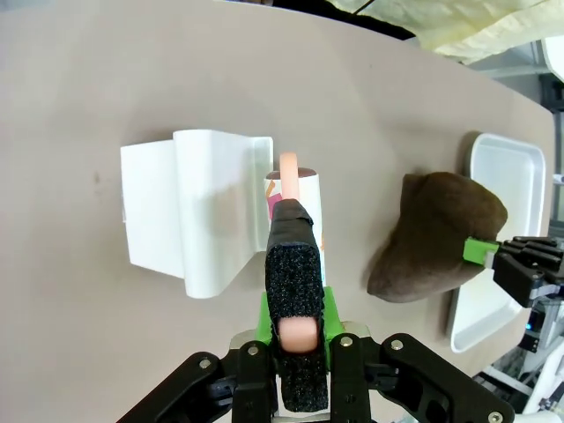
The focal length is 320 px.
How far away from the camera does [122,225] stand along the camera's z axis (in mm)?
255

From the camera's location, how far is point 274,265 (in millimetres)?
108

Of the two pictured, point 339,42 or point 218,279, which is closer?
point 218,279

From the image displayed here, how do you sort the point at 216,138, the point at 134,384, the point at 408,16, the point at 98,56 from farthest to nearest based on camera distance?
1. the point at 408,16
2. the point at 134,384
3. the point at 98,56
4. the point at 216,138

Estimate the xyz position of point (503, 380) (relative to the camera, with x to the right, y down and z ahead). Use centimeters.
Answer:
(136.3, 96.1, 152.2)

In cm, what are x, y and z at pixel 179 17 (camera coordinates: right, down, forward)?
(-10.0, -19.4, 23.8)

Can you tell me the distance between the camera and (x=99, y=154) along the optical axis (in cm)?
23.6

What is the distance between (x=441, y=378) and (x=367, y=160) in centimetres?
29.2

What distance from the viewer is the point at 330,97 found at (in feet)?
1.028

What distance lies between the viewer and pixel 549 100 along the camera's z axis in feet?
6.794

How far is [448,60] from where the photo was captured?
37.4cm

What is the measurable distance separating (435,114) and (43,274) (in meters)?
0.487

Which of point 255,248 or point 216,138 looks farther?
point 255,248

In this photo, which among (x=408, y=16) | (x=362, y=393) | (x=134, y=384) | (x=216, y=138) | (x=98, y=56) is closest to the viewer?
(x=362, y=393)

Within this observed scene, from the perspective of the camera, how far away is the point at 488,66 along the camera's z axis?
3.331ft

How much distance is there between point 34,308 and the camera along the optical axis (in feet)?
0.753

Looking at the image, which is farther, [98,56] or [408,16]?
[408,16]

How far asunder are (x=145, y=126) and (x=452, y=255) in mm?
310

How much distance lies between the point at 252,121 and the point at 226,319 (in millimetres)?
197

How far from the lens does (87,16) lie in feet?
0.663

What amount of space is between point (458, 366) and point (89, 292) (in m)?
0.621

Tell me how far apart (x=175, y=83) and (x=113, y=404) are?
1.095 ft

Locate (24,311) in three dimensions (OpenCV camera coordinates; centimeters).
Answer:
(-25.3, 8.0, 22.4)
